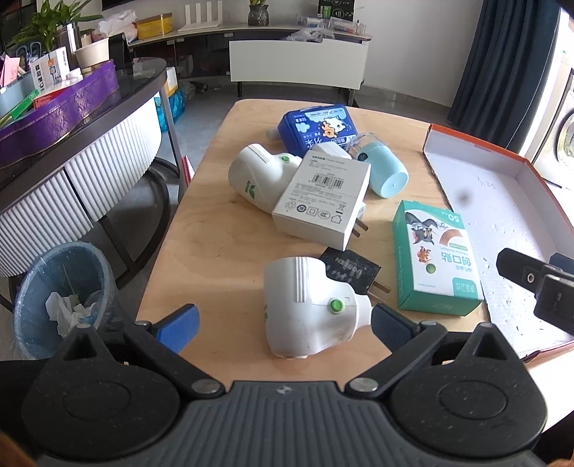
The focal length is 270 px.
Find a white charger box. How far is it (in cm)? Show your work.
Position in the image: (323, 201)
Opposite edges: (288, 185), (359, 209)
Span in pixels = √((359 − 288)² + (209 − 185)²) = 75 px
Actual span ≈ 5.8 cm
Depth = focal length × actual span ÷ span in pixels = 270 × 5.8 ÷ 75 = 20.9 cm
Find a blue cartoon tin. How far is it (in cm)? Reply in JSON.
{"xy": [318, 126], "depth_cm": 27.6}
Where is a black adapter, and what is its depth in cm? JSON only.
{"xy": [350, 275], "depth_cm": 18.5}
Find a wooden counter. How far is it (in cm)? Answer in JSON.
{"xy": [222, 259], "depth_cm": 21.3}
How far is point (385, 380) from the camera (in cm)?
6.1
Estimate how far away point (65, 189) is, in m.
0.321
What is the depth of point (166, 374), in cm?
6.3
